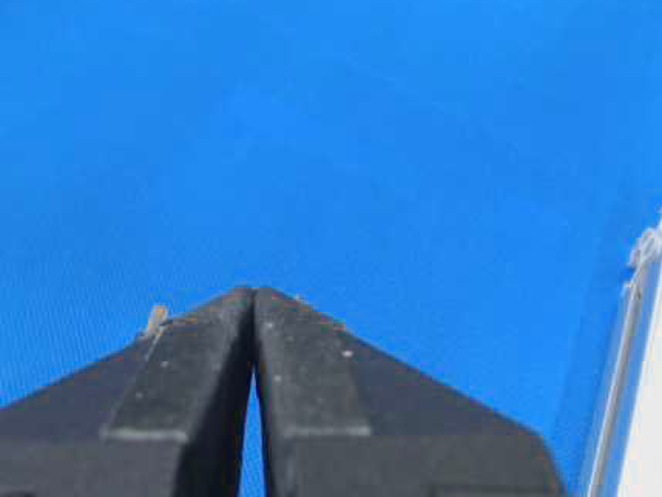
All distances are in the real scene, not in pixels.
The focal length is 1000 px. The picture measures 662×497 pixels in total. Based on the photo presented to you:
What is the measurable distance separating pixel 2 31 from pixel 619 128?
229 millimetres

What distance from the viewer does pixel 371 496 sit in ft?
0.243

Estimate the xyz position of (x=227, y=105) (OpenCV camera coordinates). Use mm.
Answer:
(-35, -49, 344)

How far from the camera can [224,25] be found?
0.372 meters

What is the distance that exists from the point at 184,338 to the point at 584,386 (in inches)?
8.21

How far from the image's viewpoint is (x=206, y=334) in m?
0.122

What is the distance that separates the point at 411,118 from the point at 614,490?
0.154 m

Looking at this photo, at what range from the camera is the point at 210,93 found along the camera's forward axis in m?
0.346

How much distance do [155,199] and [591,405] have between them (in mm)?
145

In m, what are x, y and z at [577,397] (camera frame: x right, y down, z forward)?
(0.073, 0.044, 0.300)

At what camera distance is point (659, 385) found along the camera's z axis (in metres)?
0.290

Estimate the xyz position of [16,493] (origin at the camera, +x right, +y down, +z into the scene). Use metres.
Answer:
(-0.023, 0.018, 0.072)

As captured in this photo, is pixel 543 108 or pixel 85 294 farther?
pixel 543 108

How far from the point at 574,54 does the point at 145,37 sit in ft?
0.567

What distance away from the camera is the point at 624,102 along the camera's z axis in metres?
0.401

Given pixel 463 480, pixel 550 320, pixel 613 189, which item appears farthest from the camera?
pixel 613 189

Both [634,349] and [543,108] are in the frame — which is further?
[543,108]

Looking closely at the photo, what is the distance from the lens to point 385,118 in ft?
1.185

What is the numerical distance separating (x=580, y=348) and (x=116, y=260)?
0.471 feet

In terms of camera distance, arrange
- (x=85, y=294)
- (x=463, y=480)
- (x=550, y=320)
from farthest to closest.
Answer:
(x=550, y=320) → (x=85, y=294) → (x=463, y=480)

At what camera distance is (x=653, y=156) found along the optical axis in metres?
0.384

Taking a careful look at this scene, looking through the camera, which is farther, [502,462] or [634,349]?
[634,349]

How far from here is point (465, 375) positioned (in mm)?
293
